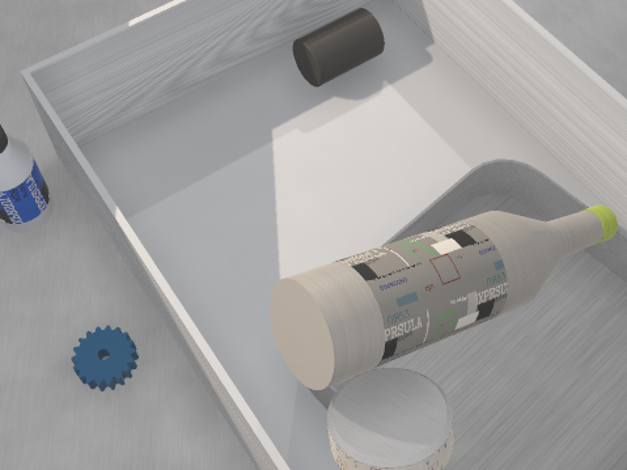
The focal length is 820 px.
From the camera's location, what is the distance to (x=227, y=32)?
0.800 metres

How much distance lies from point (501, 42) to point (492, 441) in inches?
14.36

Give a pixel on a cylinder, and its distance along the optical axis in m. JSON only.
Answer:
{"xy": [338, 47], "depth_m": 0.803}

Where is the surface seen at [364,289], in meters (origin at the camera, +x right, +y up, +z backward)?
(0.032, -0.035, -0.523)

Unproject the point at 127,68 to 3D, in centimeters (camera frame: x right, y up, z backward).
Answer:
(-17.3, 15.4, -75.8)

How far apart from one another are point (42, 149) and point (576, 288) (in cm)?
51.7

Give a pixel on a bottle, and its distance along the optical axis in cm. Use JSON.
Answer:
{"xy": [420, 289], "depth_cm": 54.0}

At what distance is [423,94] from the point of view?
0.831 meters

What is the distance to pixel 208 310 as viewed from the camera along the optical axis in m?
0.707

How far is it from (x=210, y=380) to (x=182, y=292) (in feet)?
0.414

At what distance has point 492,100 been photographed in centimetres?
82.7

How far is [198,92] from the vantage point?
0.834m

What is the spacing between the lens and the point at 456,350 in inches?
26.95

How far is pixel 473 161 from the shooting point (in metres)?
0.788

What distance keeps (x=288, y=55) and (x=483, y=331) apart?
0.359 metres

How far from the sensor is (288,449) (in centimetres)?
64.5

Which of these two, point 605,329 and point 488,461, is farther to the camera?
point 605,329

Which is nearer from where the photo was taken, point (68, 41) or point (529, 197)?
point (529, 197)
